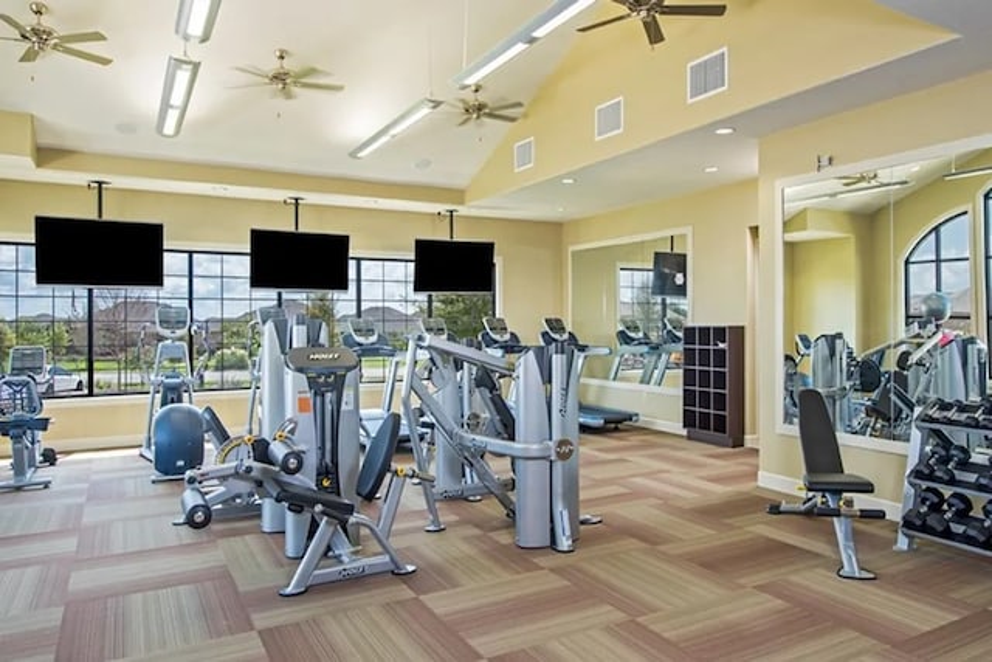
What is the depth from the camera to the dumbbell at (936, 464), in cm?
434.8
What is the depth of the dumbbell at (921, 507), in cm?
435.5
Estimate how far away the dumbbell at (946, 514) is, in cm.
426.2
